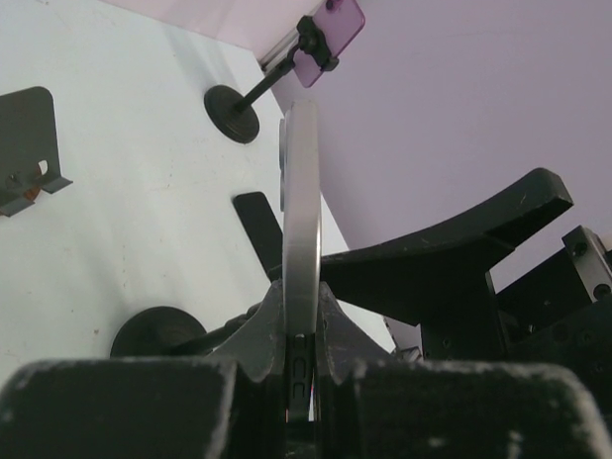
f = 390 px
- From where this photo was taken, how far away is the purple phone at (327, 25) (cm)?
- 56.1 cm
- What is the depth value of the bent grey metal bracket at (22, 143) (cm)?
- 32.0 cm
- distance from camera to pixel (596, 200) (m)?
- 0.631 m
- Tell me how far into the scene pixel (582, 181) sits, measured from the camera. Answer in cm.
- 63.6 cm
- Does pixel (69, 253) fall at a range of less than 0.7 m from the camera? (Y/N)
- Y
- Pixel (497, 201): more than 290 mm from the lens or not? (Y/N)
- N
